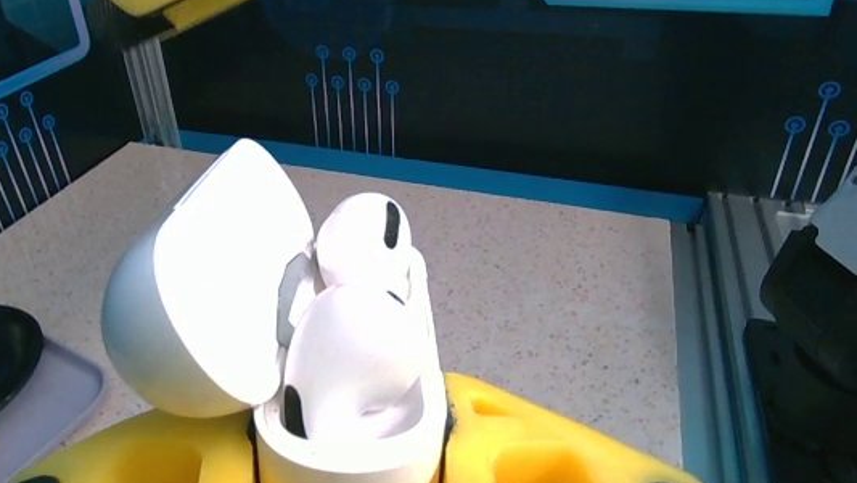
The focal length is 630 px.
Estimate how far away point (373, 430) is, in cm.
7.4
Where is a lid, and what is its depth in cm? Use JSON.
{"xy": [193, 345], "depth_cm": 6.4}
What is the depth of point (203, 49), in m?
0.853
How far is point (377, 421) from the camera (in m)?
0.075
